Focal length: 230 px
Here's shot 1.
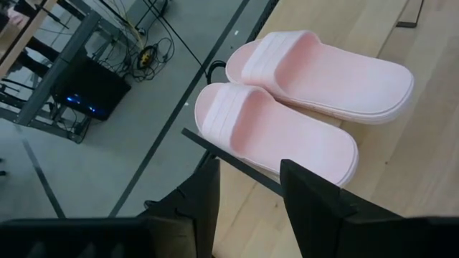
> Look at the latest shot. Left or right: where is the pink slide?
right
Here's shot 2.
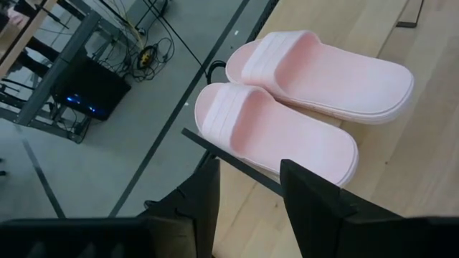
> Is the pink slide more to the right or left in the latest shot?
right
